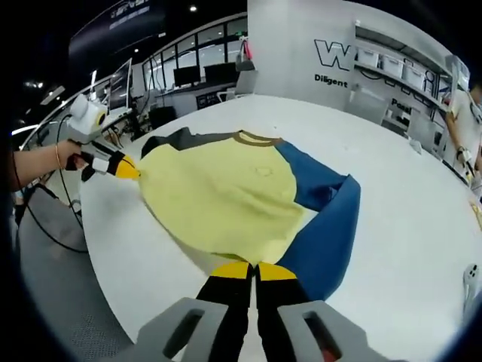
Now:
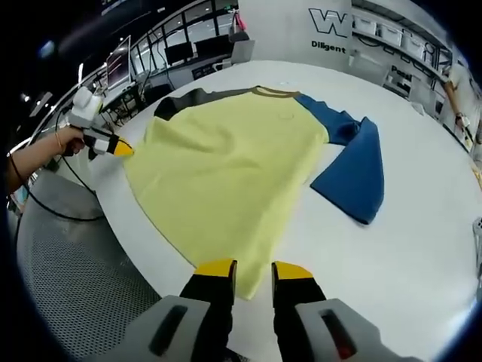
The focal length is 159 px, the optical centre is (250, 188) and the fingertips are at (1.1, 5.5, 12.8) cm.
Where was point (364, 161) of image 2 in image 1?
[335, 231]
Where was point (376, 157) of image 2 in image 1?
[349, 229]
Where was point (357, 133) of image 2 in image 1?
[332, 199]
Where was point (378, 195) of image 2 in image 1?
[344, 269]
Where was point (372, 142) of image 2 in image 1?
[349, 209]
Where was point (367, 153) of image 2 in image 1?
[340, 223]
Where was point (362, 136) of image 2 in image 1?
[339, 202]
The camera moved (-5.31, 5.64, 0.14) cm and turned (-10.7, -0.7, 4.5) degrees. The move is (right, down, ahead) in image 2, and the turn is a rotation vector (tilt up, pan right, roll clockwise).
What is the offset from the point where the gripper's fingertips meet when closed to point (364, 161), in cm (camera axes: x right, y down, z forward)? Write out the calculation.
Same point in image 1: (335, 231)
Lens distortion: too large to triangulate
Depth by eye: about 19.1 cm
Right of the camera: about 17.0 cm
Down from the camera: about -4.1 cm
Offset = (right, down, depth) - fingertips = (17.0, -4.1, 19.1) - (1.1, 5.5, 12.8) = (15.9, -9.6, 6.3) cm
Between the fingers? no
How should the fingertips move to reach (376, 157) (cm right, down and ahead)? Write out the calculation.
Same point in image 1: (349, 229)
Lens distortion: too large to triangulate
Depth by eye: about 18.9 cm
Right of the camera: about 19.8 cm
Down from the camera: about -4.8 cm
Offset = (right, down, depth) - fingertips = (19.8, -4.8, 18.9) - (1.1, 5.5, 12.8) = (18.7, -10.3, 6.1) cm
Between the fingers? no
